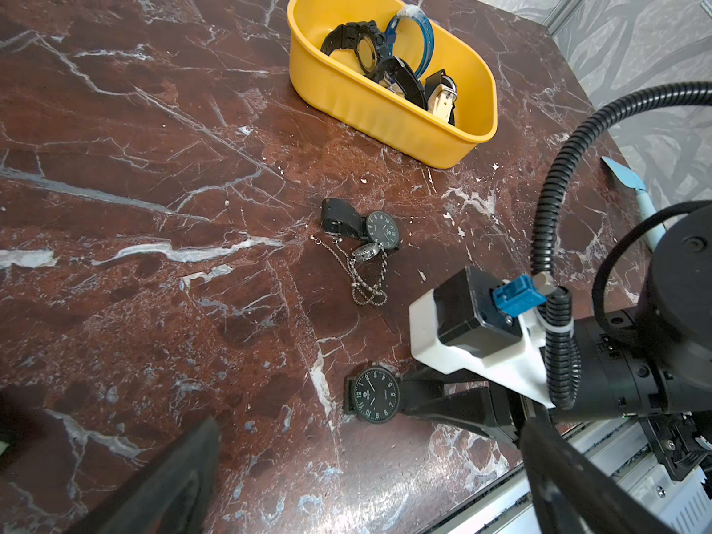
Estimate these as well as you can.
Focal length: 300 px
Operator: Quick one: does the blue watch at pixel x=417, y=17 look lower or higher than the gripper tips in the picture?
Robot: higher
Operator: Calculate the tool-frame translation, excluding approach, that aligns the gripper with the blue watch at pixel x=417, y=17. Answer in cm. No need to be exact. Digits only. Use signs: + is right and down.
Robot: 5, -17
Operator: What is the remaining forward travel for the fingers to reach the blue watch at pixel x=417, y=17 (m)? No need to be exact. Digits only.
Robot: 0.36
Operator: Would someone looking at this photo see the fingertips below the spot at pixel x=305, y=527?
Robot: no
